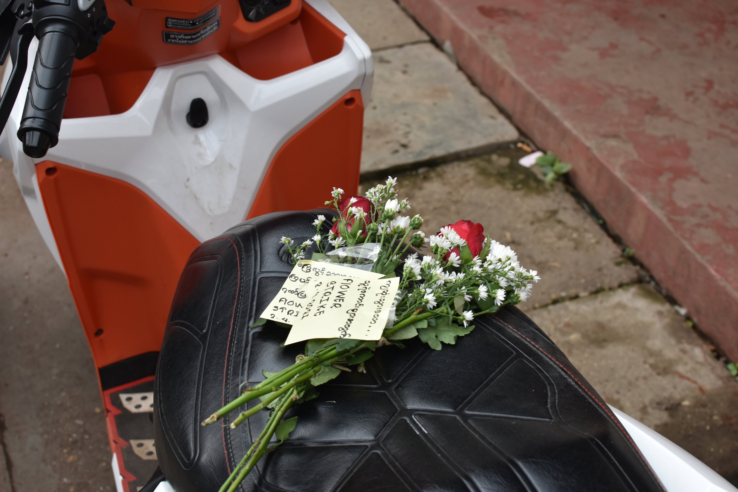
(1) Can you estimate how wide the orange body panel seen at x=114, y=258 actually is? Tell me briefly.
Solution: About 161 millimeters.
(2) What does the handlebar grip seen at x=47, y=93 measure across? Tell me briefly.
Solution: Close to 32 millimeters.
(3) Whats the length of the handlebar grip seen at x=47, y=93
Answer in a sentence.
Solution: I make the handlebar grip seen at x=47, y=93 about 109 millimeters.
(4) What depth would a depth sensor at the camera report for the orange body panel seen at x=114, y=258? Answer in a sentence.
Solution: The orange body panel seen at x=114, y=258 sits about 1129 millimeters away.
